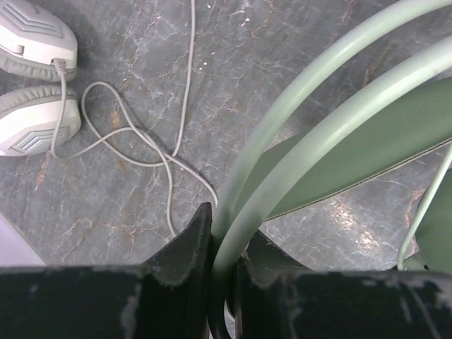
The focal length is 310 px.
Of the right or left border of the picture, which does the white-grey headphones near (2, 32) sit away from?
right

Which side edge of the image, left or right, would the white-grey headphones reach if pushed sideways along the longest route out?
right

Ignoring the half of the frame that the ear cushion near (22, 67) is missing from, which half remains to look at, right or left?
left

